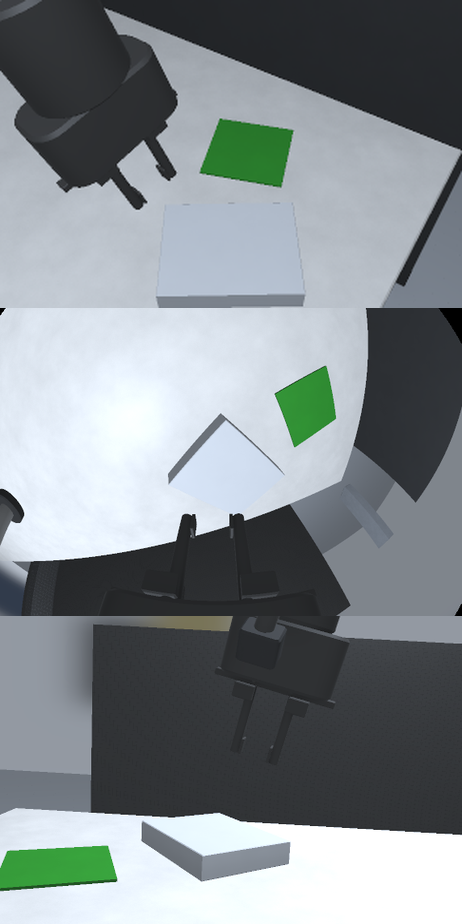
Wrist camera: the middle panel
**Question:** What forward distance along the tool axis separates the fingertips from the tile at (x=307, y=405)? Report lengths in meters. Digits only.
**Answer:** 0.140

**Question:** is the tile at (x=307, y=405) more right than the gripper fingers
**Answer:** Yes.

